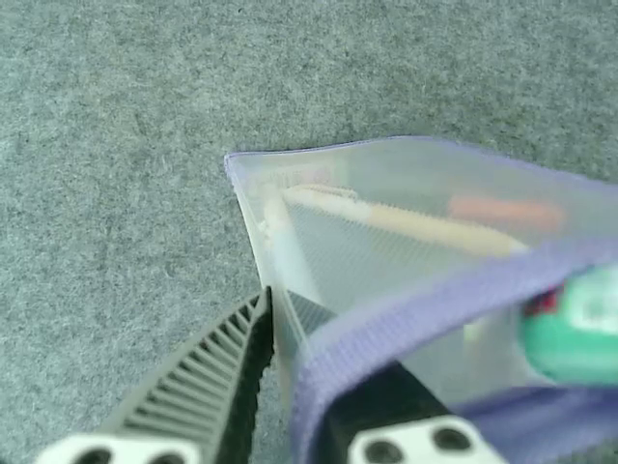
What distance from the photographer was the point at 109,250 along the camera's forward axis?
0.866 ft

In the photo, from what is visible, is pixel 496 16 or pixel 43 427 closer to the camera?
pixel 43 427

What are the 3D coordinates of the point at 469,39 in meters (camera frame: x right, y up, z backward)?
(0.113, 0.134, -0.304)

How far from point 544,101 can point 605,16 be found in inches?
3.47

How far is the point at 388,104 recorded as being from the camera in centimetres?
29.3

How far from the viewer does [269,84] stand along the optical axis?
0.286 m

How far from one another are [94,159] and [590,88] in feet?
1.112

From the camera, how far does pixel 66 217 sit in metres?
0.264

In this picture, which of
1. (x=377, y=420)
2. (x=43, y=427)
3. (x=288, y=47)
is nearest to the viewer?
(x=377, y=420)

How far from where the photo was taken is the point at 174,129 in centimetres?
27.6

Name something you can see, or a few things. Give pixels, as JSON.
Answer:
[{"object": "pencil", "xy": [396, 220]}, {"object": "translucent pouch", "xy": [406, 243]}]

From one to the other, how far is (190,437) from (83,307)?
211 millimetres

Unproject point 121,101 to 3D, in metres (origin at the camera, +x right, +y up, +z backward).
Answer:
(-0.116, 0.081, -0.274)

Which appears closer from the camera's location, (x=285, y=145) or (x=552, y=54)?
(x=285, y=145)

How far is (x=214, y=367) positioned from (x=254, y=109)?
21.4 centimetres

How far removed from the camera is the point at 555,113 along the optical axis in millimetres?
304

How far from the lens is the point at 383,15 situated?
0.300 m

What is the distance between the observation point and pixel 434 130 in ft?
0.964
